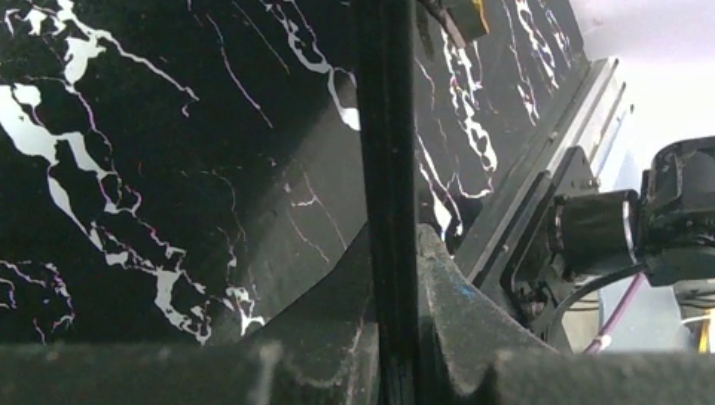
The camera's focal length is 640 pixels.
Pixel 299,58 from pixel 523,207, distance?
a) 4.3 inches
b) 9.1 inches
-> b) 9.1 inches
Give me the range from the camera to pixel 299,58.
a) 20.8 inches
b) 12.0 inches
-> b) 12.0 inches
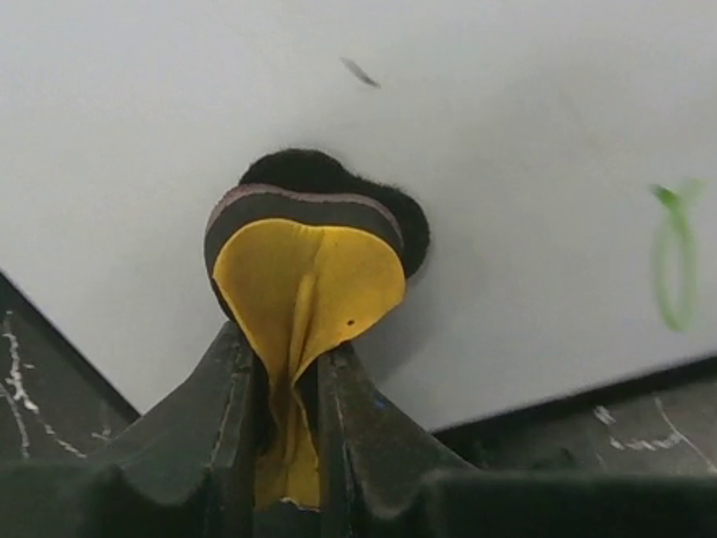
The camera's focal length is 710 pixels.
Pixel 303,256 from pixel 46,51, distance?
a) 2.4 inches
b) 0.5 inches
c) 0.3 inches
d) 1.1 inches
-> a) 2.4 inches
Give me the range from the camera to pixel 152,35.
a) 2.4 inches
b) 1.2 inches
c) 0.6 inches
d) 4.7 inches
-> d) 4.7 inches
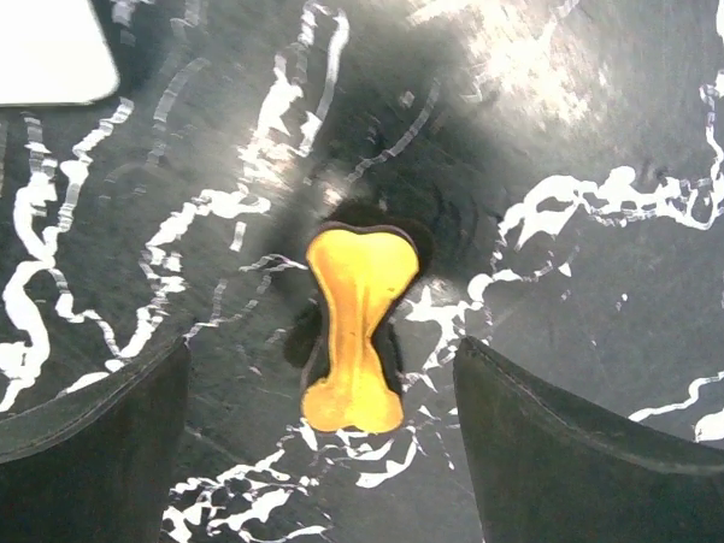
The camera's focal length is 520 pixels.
Pixel 204,348 from pixel 412,133, distance?
a) 15.3 inches
b) 8.3 inches
c) 2.5 inches
d) 4.5 inches
-> d) 4.5 inches
Give me the range from the camera to pixel 493,322.
a) 13.4 inches
b) 7.4 inches
-> b) 7.4 inches
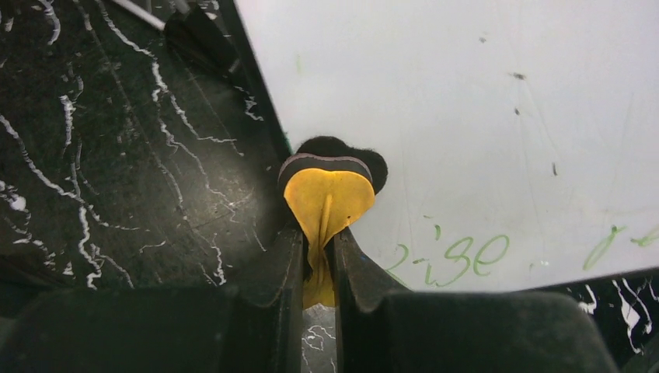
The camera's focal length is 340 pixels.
Pixel 336,272 from pixel 320,68, distance?
a) 12.0 inches
b) 2.6 inches
c) 25.7 inches
d) 5.6 inches
-> b) 2.6 inches
Give me the range from the camera to pixel 49,85.
a) 7.0 inches
b) 9.9 inches
-> a) 7.0 inches
